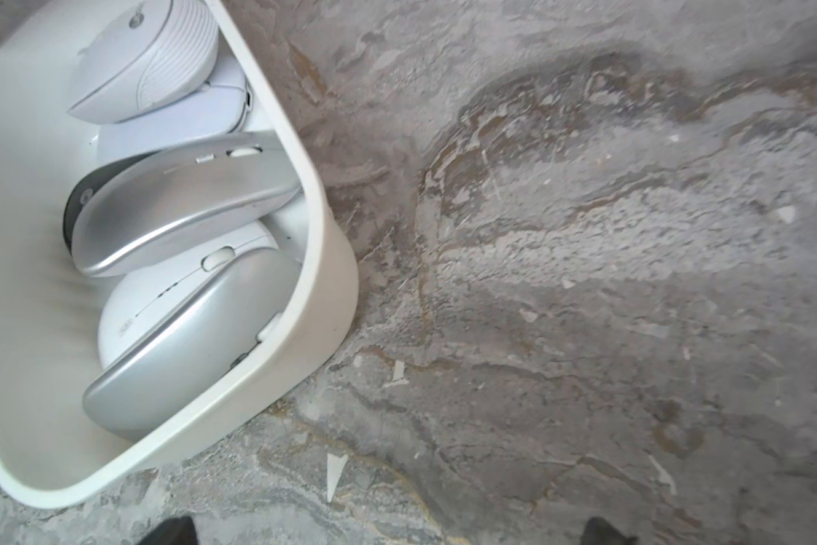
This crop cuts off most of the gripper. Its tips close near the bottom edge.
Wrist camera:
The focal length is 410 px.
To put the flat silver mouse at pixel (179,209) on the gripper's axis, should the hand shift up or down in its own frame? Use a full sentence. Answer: In gripper coordinates, the vertical direction toward the flat silver mouse at pixel (179,209) is up.
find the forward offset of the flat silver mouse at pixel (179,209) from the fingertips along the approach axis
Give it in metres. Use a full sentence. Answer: The forward distance from the fingertips along the approach axis to the flat silver mouse at pixel (179,209) is 0.10 m.
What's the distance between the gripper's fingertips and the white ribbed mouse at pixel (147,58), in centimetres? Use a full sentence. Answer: From the end effector fingertips to the white ribbed mouse at pixel (147,58) it is 22 cm.
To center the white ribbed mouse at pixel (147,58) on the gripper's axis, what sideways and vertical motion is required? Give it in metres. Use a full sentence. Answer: To line the gripper up with the white ribbed mouse at pixel (147,58) in its own frame, it should move 0.12 m left and 0.10 m up.
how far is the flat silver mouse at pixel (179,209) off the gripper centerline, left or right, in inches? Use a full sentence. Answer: The lateral shift required before the jaws line up with the flat silver mouse at pixel (179,209) is 3 in left.
